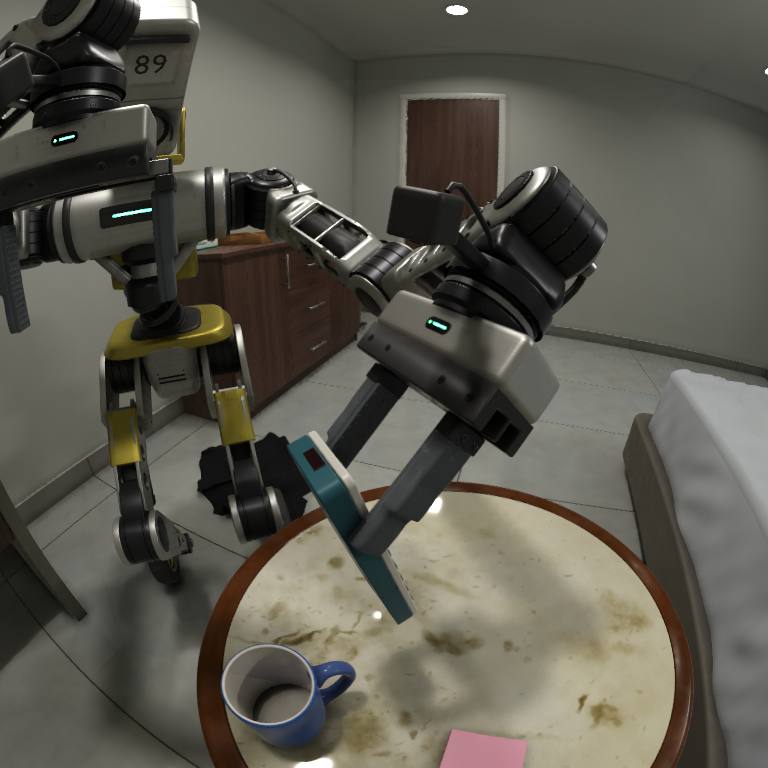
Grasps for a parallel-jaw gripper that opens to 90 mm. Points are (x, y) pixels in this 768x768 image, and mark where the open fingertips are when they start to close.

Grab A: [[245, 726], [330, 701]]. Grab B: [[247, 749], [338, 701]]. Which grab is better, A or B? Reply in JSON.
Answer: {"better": "A", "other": "slips"}

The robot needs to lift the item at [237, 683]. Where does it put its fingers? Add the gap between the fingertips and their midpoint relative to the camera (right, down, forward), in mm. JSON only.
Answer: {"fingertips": [[249, 733], [326, 694]], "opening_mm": 90, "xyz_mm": [-94, 323, 273]}

